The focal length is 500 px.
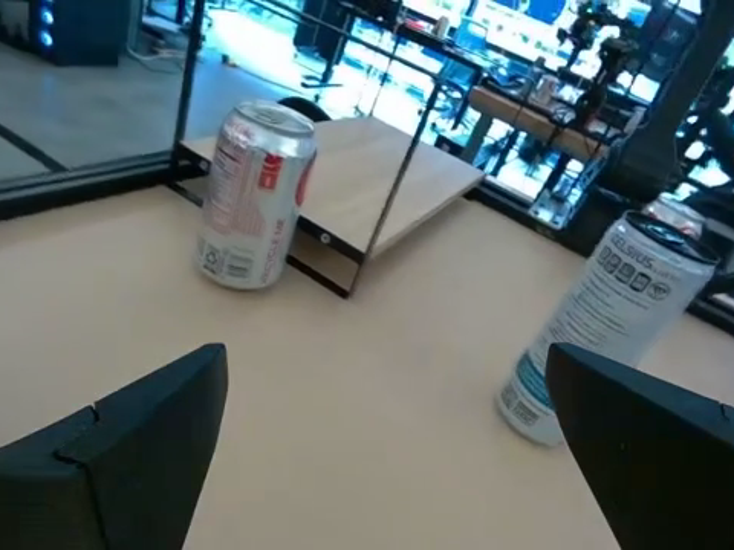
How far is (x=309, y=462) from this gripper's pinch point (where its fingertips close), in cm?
20.8

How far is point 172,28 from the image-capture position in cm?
332.9

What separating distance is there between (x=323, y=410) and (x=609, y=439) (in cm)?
25.8

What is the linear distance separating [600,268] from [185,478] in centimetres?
29.6

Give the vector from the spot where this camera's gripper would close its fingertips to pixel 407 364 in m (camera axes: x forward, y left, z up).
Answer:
(0.288, -0.027, -0.051)

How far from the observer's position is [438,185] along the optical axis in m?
0.650

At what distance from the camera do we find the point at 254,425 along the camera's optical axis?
0.299 meters

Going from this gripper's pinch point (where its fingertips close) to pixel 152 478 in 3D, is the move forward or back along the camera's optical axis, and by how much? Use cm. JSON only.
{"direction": "back", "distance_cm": 3.8}

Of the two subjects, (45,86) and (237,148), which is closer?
(237,148)

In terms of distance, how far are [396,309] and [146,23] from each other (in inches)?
140.57

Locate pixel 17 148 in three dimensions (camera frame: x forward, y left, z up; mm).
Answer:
(1736, 1279, 462)

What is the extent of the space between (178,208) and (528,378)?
352 mm

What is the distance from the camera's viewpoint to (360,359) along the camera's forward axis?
1.255 ft

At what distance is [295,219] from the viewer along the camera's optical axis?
37.6cm

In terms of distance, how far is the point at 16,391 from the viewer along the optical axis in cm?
24.8

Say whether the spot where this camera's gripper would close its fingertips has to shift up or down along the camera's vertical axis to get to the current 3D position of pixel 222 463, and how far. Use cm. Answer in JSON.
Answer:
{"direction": "down", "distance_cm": 8.5}

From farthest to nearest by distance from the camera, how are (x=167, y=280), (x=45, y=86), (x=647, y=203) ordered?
(x=45, y=86) → (x=647, y=203) → (x=167, y=280)

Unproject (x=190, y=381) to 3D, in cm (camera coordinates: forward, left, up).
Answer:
(8.4, 3.1, -1.9)

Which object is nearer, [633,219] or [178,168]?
[633,219]

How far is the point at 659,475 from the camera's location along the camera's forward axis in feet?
0.250

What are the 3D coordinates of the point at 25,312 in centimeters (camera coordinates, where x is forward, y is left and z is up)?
(29.9, 21.6, -2.4)

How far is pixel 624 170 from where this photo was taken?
69.3 cm

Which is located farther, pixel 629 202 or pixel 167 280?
pixel 629 202

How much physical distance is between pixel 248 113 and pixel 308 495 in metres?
0.247

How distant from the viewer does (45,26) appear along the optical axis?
2.606 metres

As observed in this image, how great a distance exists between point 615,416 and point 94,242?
1.334ft

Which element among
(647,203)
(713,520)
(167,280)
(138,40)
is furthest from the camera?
(138,40)
